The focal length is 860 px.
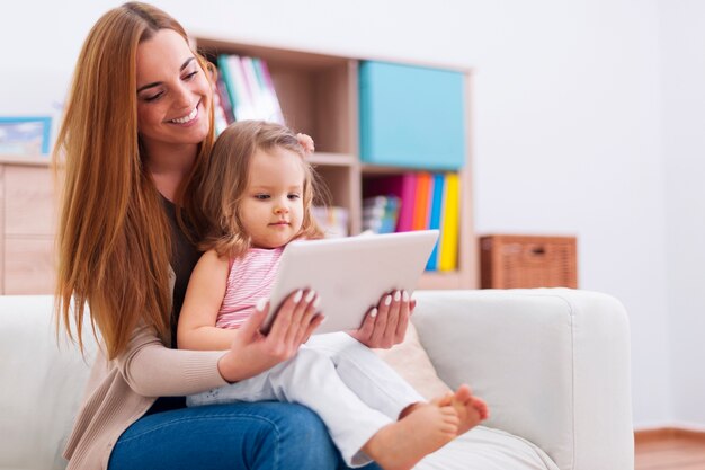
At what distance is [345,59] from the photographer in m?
2.84

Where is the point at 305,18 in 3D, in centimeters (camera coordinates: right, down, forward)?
(-17, -80, 318)

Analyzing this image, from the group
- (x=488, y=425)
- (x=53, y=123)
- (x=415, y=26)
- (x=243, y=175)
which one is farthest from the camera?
(x=415, y=26)

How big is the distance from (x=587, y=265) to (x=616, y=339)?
2161 mm

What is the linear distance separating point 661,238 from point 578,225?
43 centimetres

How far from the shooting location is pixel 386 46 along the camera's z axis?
3350mm

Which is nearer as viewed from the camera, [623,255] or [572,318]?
[572,318]

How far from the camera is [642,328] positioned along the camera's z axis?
3727 mm

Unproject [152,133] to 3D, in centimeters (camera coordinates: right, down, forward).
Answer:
(-32, -16, 138)

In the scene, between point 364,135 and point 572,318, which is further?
point 364,135

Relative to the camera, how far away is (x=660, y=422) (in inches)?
147

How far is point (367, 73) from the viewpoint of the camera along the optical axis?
283 cm

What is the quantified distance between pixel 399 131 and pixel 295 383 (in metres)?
1.78

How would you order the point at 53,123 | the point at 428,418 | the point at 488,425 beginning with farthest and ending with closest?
the point at 53,123 → the point at 488,425 → the point at 428,418

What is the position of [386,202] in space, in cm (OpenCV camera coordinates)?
(12, -11, 292)

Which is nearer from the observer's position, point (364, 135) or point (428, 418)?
point (428, 418)

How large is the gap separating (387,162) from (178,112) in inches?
60.7

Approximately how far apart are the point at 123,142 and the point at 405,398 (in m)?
0.57

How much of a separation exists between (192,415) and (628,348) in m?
0.83

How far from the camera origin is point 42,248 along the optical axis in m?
2.37

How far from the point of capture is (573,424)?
1.51 m

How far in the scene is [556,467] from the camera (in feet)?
4.97

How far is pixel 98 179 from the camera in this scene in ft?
4.26
